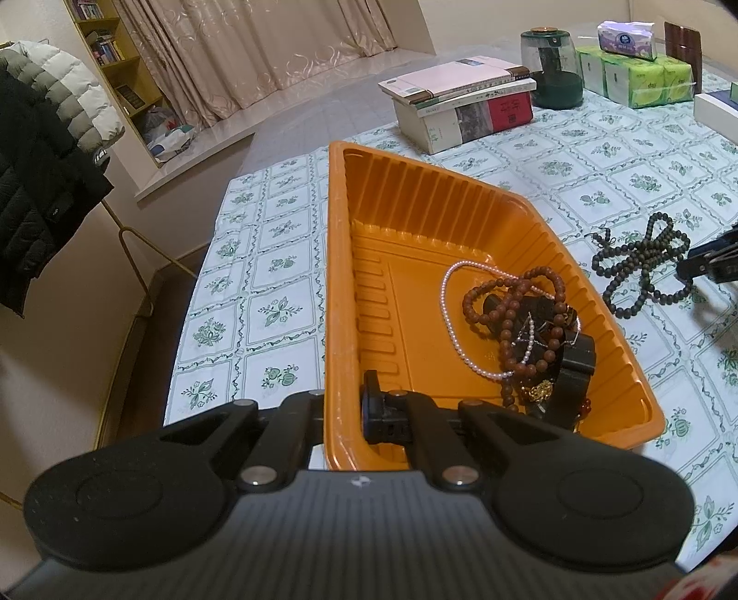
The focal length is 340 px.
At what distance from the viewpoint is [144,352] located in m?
1.259

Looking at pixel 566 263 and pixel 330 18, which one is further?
pixel 330 18

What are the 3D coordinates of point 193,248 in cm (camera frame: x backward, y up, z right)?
(-155.4, 21.6, -82.7)

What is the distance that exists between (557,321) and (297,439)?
0.636ft

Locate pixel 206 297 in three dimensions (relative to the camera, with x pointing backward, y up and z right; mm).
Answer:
(-431, -6, -207)

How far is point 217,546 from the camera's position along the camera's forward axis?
0.039 m

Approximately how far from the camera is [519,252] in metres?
0.296

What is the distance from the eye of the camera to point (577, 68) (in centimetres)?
46.0

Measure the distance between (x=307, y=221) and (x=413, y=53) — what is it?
1317mm

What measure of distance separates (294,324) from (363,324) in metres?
0.155

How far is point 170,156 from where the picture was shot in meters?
1.489

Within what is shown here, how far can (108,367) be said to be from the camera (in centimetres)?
105.1

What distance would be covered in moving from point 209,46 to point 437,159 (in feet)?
5.968

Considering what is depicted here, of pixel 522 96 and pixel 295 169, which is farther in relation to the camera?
pixel 295 169

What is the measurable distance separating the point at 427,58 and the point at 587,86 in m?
0.709

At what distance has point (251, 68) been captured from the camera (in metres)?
1.606

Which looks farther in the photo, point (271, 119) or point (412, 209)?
point (271, 119)

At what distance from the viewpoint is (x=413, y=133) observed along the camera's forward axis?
0.546 metres

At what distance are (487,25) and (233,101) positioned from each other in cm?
146.0

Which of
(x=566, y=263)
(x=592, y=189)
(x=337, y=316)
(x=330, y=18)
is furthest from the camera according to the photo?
(x=330, y=18)

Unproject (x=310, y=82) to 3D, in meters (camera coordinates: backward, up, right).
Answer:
(-1.530, 1.087, -0.259)

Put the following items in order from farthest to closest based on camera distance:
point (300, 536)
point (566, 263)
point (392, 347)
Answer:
1. point (566, 263)
2. point (392, 347)
3. point (300, 536)

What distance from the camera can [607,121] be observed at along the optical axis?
417 mm
